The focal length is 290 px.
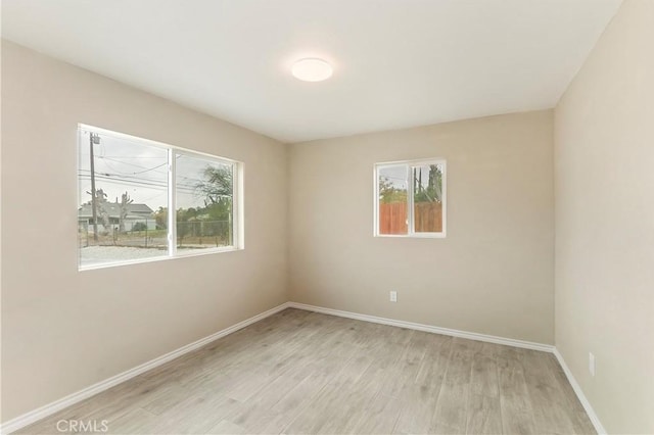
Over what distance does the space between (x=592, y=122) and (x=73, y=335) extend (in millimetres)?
3919

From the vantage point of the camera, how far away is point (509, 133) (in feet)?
10.2

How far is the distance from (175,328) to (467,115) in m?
3.72

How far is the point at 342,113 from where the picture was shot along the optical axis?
10.4 feet

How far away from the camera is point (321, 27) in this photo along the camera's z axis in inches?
68.2

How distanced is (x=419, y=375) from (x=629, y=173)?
6.60 feet

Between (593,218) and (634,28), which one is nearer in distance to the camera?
(634,28)

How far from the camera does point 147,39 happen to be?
6.07 feet

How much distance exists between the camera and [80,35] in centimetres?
182

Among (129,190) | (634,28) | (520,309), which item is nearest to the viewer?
(634,28)

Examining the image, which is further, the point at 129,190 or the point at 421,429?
the point at 129,190

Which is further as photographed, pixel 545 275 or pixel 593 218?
pixel 545 275

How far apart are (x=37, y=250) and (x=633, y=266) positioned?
349cm

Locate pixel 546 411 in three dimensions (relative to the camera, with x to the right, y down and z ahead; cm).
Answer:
(151, 133, 202)

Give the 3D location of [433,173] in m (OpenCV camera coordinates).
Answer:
(1.29, -0.54, 3.56)

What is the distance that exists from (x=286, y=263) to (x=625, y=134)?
12.5 feet

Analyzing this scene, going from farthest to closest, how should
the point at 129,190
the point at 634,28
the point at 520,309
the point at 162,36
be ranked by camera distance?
the point at 520,309, the point at 129,190, the point at 162,36, the point at 634,28

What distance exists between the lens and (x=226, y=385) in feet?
7.68

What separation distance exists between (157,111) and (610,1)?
3240 mm

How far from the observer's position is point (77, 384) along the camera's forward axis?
6.99ft

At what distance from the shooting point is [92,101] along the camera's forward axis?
226 cm

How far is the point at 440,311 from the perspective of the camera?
346 centimetres

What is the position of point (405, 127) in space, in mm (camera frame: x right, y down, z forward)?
(958, -1108, 3609)
